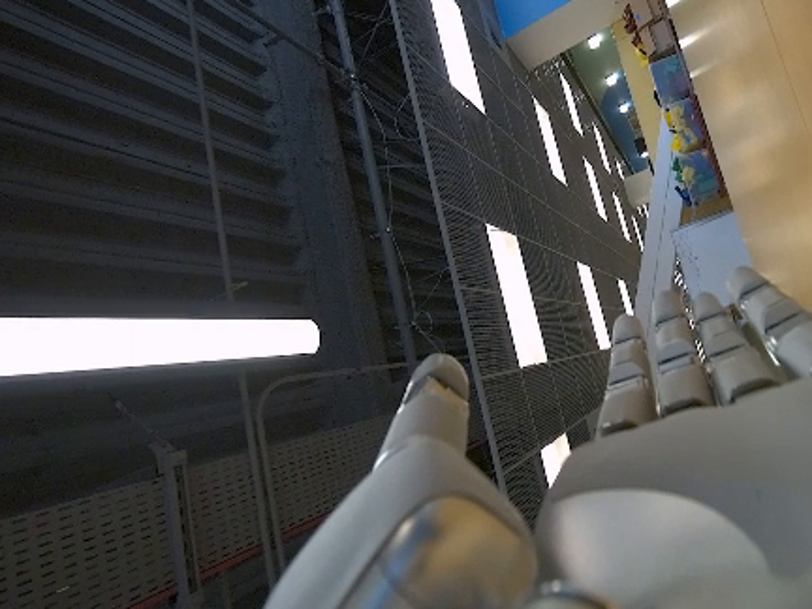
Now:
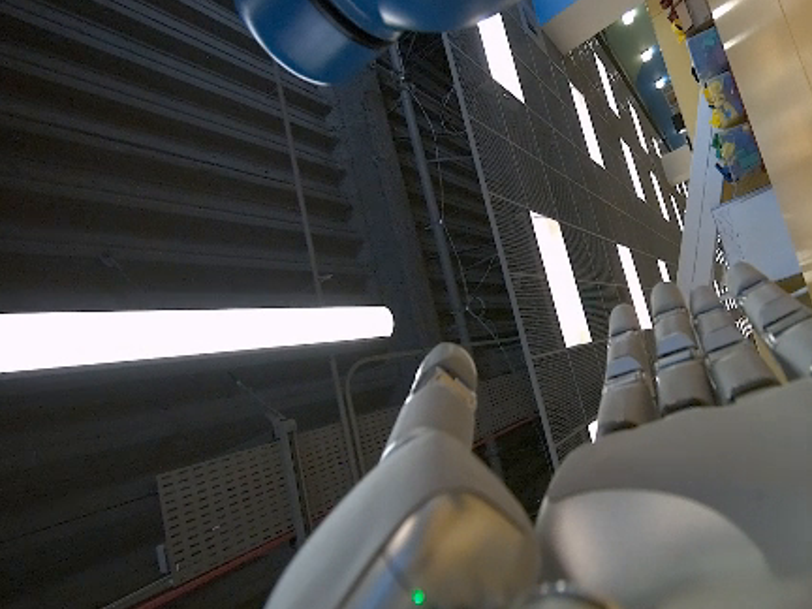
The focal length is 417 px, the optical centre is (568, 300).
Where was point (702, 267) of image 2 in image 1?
[660, 289]
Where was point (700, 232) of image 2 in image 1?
[659, 253]
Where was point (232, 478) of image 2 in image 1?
[92, 525]
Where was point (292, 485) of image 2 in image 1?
[176, 531]
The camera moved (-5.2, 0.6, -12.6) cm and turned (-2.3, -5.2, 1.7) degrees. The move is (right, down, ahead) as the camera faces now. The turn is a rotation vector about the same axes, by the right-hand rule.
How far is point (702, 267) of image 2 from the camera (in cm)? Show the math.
In image 1: (660, 289)
Lens distortion: small
With the camera's turn undone = (660, 289) rotated by (2.3, 5.2, -1.7) degrees = (700, 268)
Disparity in x = 700 - 702 = -2 px, too small to triangulate
Depth by eye ≈ 584.0 cm
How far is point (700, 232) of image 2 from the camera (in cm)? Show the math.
In image 1: (659, 253)
Lens distortion: small
With the camera's turn undone = (659, 253) rotated by (2.3, 5.2, -1.7) degrees = (698, 231)
Disparity in x = 698 - 700 = -2 px, too small to triangulate
Depth by eye ≈ 585.4 cm
